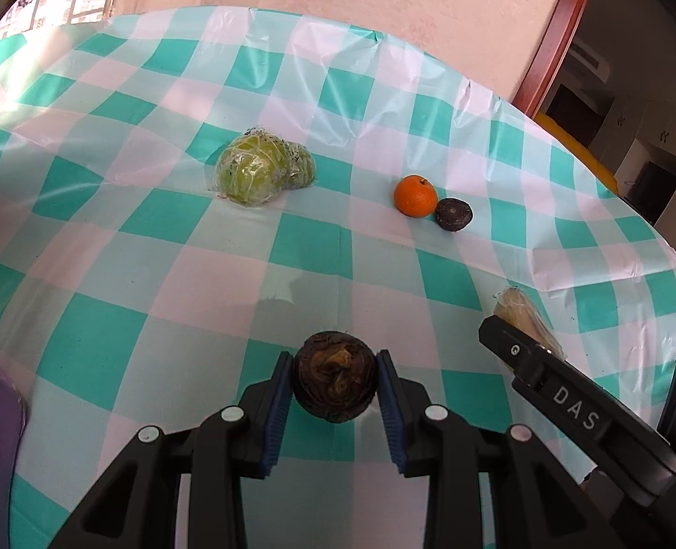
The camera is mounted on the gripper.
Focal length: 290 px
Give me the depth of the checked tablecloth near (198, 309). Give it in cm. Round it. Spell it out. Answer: Fourteen centimetres.
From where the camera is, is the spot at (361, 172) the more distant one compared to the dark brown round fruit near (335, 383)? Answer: Yes.
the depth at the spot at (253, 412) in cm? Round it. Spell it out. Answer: Eight centimetres.
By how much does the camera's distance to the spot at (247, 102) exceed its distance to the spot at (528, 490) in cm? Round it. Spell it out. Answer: Twenty-three centimetres.
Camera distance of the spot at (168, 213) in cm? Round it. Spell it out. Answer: Eighteen centimetres.
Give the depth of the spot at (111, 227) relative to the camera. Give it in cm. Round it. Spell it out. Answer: Sixteen centimetres.
